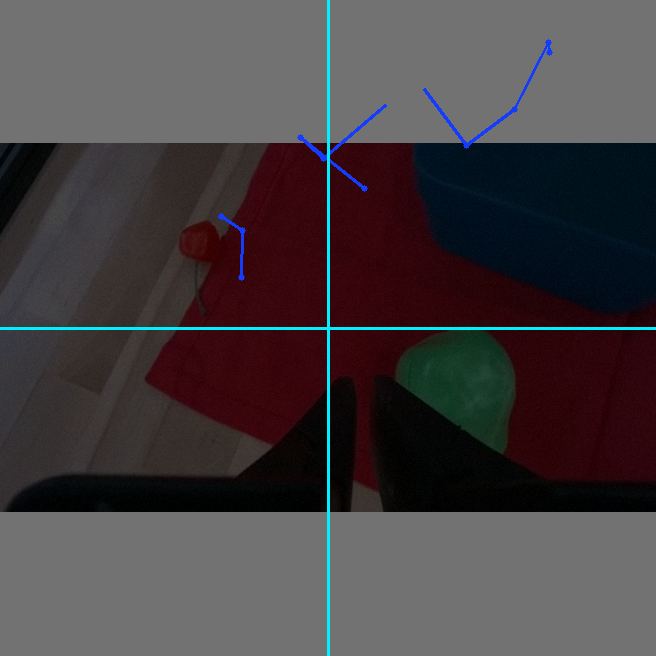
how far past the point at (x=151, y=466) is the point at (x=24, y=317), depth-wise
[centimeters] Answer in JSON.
{"result_cm": 4.6}
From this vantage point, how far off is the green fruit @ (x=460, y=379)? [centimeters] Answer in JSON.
{"result_cm": 16.5}
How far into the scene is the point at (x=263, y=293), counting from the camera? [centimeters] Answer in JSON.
{"result_cm": 23.6}
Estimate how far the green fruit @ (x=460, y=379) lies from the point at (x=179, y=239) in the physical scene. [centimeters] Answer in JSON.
{"result_cm": 19.1}
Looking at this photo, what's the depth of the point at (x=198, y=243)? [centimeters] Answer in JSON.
{"result_cm": 23.6}
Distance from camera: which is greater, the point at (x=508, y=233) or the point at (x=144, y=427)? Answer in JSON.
{"result": "point at (x=144, y=427)"}
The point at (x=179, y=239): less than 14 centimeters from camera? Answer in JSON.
{"result": false}
